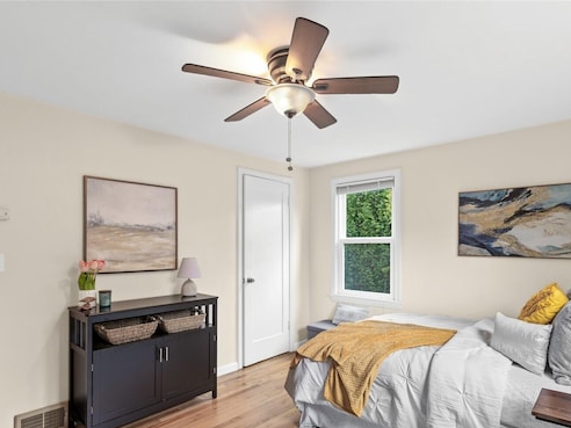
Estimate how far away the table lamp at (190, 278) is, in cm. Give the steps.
Edge pixels: (189, 256), (189, 296)
Physical size ≈ 36.1 cm
Size in the image = 296 - 256 = 40 px
Focal length ≈ 360 px
Depth = focal length · physical size / size in the image = 360 · 36.1 / 40 = 324.9 cm
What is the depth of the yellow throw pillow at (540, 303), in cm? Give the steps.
Edge pixels: (557, 283), (527, 322)
Physical size ≈ 31.3 cm
Size in the image = √((557 - 527)² + (322 - 283)²) = 49 px
Depth = focal length · physical size / size in the image = 360 · 31.3 / 49 = 230.0 cm
